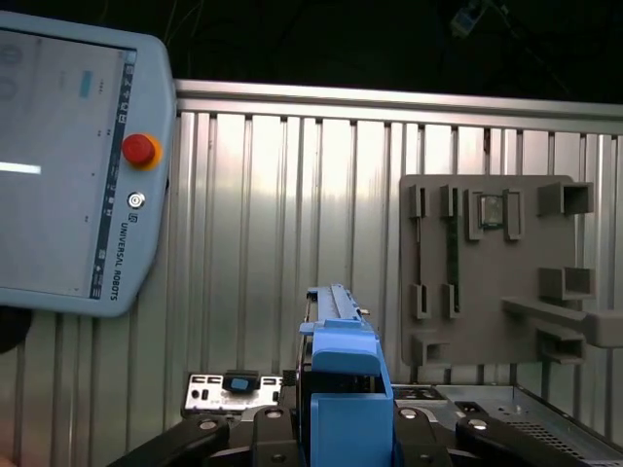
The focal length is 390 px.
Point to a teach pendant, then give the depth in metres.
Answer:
(68, 165), 0.392 metres

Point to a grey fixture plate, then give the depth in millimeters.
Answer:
(488,271), 439 millimeters

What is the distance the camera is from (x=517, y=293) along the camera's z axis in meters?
0.44

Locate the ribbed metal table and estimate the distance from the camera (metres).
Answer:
[291,213], 0.435 metres

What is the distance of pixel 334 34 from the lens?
1.27 m

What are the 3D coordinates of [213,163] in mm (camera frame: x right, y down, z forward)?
(-111, -85, 436)

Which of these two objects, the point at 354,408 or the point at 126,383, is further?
the point at 126,383

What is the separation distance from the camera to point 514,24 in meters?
1.32

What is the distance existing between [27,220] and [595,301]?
64.0cm

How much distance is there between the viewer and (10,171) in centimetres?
38.9

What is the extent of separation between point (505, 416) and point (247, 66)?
48.03 inches

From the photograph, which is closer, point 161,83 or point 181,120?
point 161,83

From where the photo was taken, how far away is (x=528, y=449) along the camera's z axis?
0.310ft

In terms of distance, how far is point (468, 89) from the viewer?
1.31 meters

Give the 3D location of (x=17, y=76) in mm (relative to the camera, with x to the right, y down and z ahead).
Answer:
(-302, -166, 390)

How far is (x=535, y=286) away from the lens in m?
0.44

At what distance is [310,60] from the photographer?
126.7cm

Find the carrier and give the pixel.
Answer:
[346,388]

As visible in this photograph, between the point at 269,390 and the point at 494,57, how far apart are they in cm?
141.9

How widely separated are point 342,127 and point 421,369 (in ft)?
0.96
